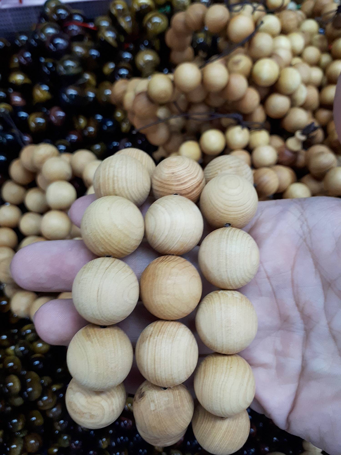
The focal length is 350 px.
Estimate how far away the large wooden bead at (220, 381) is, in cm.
12.0
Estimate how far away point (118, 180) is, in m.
0.114
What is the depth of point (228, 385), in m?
0.110
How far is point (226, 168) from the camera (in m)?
0.133
